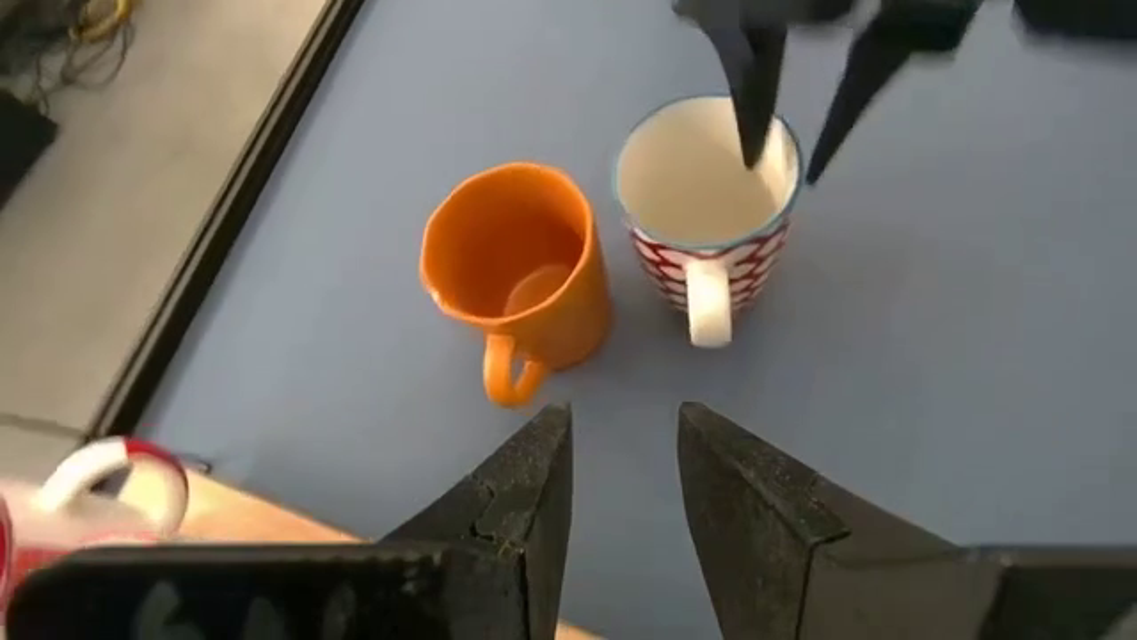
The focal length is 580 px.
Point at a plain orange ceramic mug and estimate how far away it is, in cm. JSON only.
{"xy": [516, 267], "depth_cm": 35.4}
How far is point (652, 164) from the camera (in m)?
0.27
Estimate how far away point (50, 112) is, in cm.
202.0
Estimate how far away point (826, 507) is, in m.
0.07
